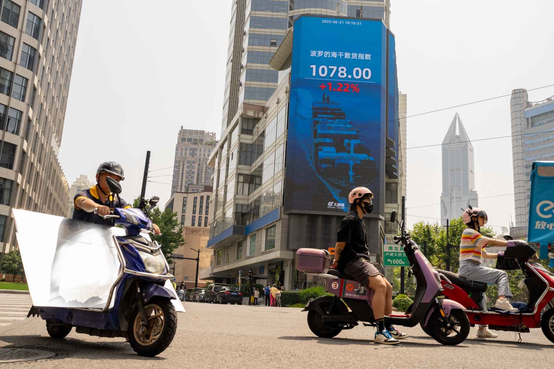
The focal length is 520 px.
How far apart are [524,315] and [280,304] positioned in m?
28.2

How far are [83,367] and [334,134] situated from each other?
4172 cm

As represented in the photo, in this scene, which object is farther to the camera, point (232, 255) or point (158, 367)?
point (232, 255)

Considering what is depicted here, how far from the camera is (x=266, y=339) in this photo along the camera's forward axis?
6234 mm

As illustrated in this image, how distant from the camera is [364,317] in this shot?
20.9 ft

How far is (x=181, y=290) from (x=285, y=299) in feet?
57.5

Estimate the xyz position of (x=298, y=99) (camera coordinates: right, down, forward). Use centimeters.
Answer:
(184, -745, 4562)

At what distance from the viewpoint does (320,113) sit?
45.4 m

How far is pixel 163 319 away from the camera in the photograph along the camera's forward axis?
4398 mm

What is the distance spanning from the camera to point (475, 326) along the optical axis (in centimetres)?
1123

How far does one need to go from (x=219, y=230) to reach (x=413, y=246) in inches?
2316

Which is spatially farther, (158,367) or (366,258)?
(366,258)

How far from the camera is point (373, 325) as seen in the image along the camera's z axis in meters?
6.35

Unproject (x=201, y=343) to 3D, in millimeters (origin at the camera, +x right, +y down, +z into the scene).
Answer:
(-791, 1670, 5477)

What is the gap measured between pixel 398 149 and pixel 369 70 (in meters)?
14.1

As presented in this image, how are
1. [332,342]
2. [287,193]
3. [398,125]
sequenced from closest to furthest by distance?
[332,342] → [287,193] → [398,125]

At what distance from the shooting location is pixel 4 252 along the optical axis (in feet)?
149

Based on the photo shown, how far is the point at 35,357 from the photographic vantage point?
3.99 metres

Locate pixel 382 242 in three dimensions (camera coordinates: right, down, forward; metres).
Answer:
(9.48, 5.20, 47.19)

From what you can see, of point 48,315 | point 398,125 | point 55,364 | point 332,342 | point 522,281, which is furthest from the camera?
point 398,125

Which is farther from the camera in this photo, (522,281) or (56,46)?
(56,46)

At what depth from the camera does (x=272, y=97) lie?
5331 cm

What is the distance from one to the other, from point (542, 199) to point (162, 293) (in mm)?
7439
